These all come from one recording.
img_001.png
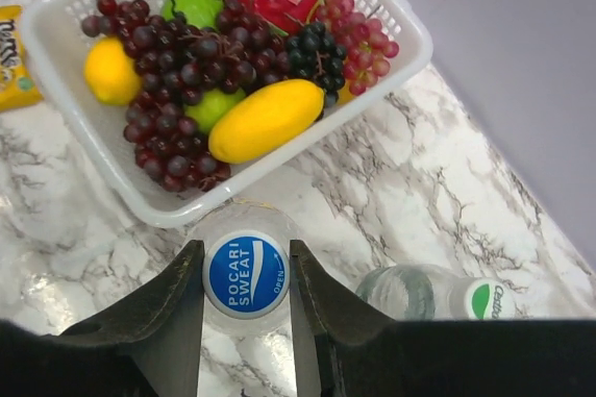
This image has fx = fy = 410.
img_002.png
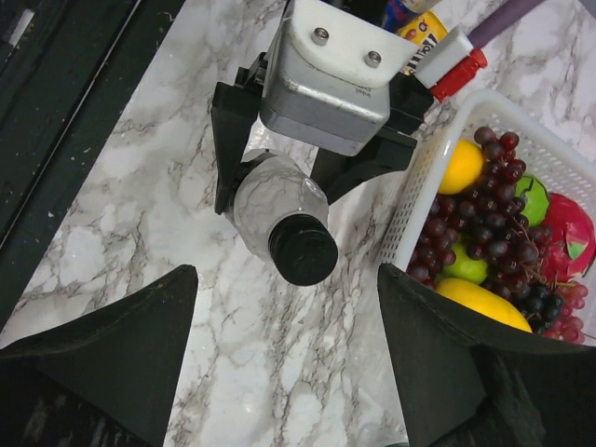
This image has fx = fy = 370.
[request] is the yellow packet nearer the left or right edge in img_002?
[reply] right
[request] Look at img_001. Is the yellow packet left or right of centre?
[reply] left
